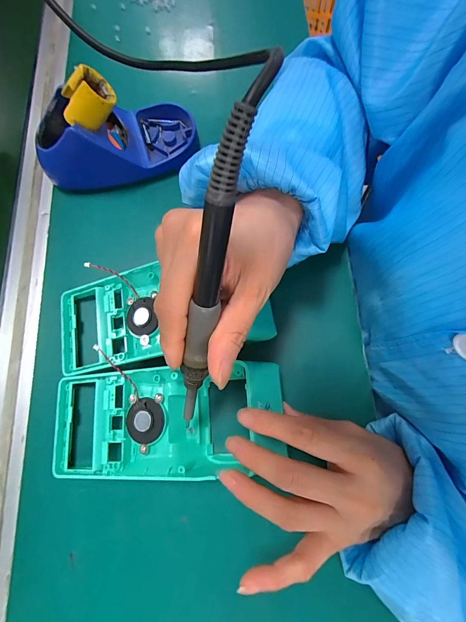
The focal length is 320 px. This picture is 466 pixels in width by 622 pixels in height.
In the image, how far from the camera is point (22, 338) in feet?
0.993

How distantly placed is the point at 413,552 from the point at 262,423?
0.371ft

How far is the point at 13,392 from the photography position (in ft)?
0.943

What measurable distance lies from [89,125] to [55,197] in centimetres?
9.2

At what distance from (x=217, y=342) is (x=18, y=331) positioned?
23.7cm

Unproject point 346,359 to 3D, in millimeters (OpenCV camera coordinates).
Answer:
(107, 46, 301)

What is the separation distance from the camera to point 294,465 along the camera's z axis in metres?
0.193

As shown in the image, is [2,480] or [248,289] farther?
[2,480]

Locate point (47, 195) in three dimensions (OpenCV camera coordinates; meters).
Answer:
(-0.195, -0.122, 0.336)

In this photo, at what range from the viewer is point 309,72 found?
0.249m

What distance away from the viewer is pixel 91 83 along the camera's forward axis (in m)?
0.276

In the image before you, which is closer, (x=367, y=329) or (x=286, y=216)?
(x=286, y=216)

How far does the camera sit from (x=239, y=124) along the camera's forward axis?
110 mm

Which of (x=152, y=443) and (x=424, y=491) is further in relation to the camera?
(x=152, y=443)

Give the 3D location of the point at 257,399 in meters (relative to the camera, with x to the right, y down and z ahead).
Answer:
(0.018, 0.064, 0.231)

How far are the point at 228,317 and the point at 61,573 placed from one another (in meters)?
0.249

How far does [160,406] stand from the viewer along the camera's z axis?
0.259m

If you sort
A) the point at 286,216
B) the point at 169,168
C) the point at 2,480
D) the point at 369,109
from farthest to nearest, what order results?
1. the point at 169,168
2. the point at 2,480
3. the point at 369,109
4. the point at 286,216

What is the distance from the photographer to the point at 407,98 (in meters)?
0.207

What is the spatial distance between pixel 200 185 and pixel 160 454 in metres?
0.205

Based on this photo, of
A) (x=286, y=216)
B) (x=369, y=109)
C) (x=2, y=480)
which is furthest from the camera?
(x=2, y=480)

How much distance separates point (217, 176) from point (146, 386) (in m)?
0.200

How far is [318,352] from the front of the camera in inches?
11.91
